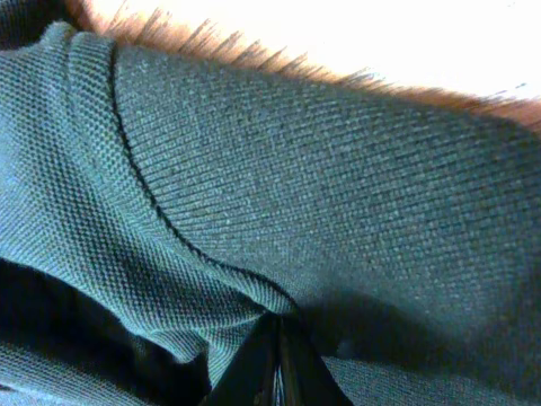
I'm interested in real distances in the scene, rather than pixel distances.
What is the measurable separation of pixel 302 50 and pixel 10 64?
6.4 cm

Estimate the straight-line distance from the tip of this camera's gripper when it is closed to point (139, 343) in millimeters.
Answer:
45

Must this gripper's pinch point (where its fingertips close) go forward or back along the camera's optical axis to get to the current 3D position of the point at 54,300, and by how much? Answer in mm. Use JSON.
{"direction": "forward", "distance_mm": 19}

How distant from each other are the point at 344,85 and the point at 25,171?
0.235 feet

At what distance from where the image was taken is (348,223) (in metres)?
0.065

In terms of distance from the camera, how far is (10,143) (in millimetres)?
82

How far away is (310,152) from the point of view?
0.064 meters

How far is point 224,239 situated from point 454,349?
0.051m

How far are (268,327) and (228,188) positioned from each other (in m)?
0.034

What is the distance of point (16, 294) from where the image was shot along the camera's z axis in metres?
0.111

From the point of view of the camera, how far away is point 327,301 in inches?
3.14

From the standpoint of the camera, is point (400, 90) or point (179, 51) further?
point (179, 51)

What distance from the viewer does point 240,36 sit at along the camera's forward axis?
2.83 inches

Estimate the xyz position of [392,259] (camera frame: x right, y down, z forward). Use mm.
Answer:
(22, 10, 65)

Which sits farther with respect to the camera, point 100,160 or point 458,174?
point 100,160

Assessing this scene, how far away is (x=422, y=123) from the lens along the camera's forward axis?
57 mm

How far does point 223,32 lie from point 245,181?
0.031 m

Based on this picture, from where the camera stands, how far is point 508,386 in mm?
69

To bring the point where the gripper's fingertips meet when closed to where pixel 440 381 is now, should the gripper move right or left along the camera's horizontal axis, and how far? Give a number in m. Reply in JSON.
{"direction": "right", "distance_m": 0.035}

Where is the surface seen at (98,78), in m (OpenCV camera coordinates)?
(-0.035, -0.025, 0.074)

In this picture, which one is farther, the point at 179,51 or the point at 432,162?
the point at 179,51

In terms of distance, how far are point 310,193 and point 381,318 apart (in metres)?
0.032

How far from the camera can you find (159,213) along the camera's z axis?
77 millimetres

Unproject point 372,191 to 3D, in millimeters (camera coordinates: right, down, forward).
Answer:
(17, -2, 62)

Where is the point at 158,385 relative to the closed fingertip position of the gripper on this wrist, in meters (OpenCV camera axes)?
(-0.036, 0.022, 0.018)
